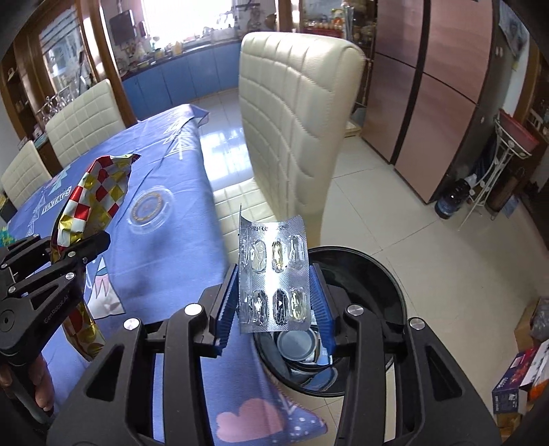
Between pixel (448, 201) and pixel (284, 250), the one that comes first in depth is pixel (284, 250).
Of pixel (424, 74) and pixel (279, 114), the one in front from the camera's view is pixel (279, 114).
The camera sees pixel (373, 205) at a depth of 1240 mm.
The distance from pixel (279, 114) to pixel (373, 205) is 1090 mm.
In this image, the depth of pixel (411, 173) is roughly 1237 mm.
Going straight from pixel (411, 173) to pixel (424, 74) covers 704 mm.
